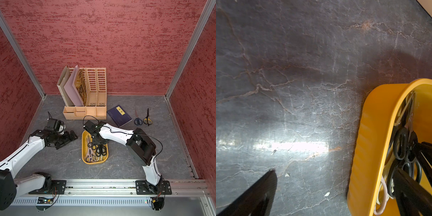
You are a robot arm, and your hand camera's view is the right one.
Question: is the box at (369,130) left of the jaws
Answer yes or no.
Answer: No

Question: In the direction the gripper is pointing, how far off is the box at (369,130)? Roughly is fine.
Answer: I'd say 7 cm.

